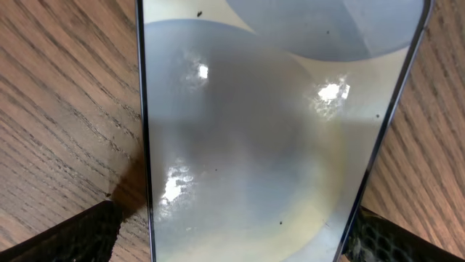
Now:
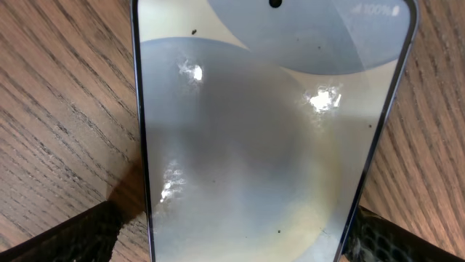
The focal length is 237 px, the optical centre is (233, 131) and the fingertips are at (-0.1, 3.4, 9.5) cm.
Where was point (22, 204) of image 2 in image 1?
[18, 196]
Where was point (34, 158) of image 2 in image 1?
[25, 150]
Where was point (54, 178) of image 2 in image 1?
[46, 170]
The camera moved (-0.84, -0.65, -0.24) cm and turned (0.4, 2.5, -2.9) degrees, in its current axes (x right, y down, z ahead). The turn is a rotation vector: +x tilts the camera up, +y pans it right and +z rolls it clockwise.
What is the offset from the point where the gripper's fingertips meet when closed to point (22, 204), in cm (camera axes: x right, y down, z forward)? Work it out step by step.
Match in image 1: (18, 196)
Lens distortion: small
With the camera's turn undone = (18, 196) rotated by (-0.4, -2.5, 2.9) degrees = (-5, 189)
Parallax in x = -5 - 22 = -27 px
Pixels from centre = -5 - 233 = -238 px
Depth = (focal length × move right - pixels from centre × move ahead) / parallax = (237 × (-0.84) - (-238) × (-0.24)) / (-27) = (-199.08 - 57.12) / (-27) = -256.2 / (-27) = 9.5 cm
Right of the camera ≈ -8.6 cm
Down from the camera ≈ 2.9 cm
From the fingertips = (right, down, depth) - fingertips = (-8.6, 2.9, 9.5) - (-0.1, 3.4, 9.5) = (-8.5, -0.5, 0.0) cm
Between the fingers? no
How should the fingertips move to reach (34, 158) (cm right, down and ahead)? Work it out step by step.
Match in image 1: (25, 150)
Lens distortion: small
With the camera's turn undone = (25, 150) rotated by (-0.4, -2.5, 2.9) degrees = (5, 141)
Parallax in x = 5 - 34 = -29 px
Pixels from centre = 5 - 233 = -228 px
Depth = (focal length × move right - pixels from centre × move ahead) / parallax = (237 × (-0.84) - (-228) × (-0.24)) / (-29) = (-199.08 - 54.72) / (-29) = -253.8 / (-29) = 8.8 cm
Right of the camera = (x - centre x) × depth / focal length = (34 - 233) × 8.8 / 237 = -7.4 cm
Down from the camera = (y - centre y) × depth / focal length = (158 - 131) × 8.8 / 237 = 1.0 cm
From the fingertips = (right, down, depth) - fingertips = (-7.4, 1.0, 8.8) - (-0.1, 3.4, 9.5) = (-7.3, -2.4, -0.7) cm
Between the fingers? no
